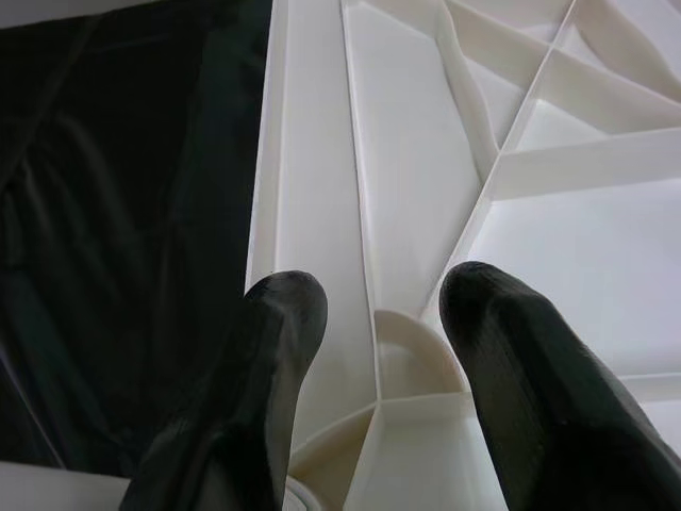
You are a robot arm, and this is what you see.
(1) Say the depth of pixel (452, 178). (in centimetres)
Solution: Looks like 17.9 cm.
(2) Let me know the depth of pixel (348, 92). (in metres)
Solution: I'd estimate 0.218 m.
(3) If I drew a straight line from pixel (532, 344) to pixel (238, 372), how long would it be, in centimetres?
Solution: Somewhere around 4.4 cm.
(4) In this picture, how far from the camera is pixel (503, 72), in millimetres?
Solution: About 214 mm from the camera.
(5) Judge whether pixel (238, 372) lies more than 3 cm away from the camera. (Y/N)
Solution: Y.
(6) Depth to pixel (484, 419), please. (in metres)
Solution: 0.080 m.
